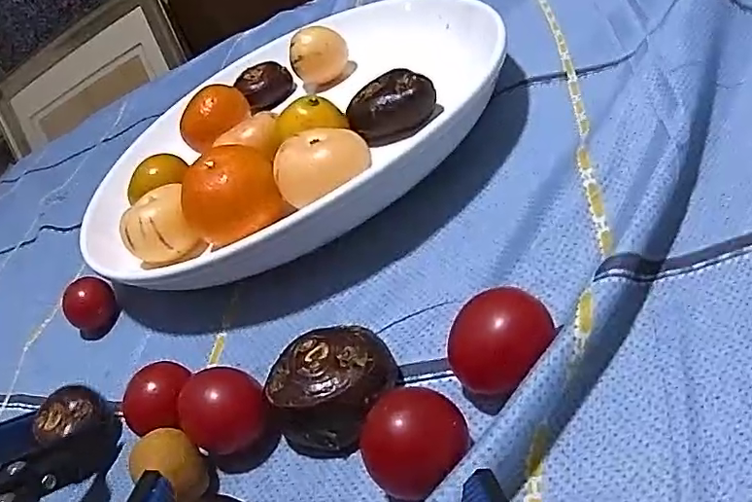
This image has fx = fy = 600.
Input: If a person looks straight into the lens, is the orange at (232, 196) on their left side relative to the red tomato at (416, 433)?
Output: no
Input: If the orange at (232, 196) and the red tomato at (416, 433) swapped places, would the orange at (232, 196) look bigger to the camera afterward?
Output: yes
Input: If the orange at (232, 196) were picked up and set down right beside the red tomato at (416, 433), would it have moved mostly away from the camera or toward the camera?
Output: toward the camera
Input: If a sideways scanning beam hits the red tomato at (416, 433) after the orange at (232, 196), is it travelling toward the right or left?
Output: right
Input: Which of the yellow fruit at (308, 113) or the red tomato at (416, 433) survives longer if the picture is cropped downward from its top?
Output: the red tomato
